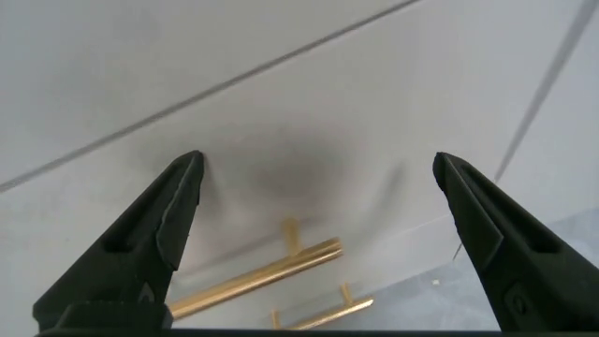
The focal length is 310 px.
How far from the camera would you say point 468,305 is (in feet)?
1.705

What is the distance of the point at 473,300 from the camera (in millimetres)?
521

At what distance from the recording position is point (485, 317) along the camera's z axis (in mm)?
507

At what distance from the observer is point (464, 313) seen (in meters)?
0.517
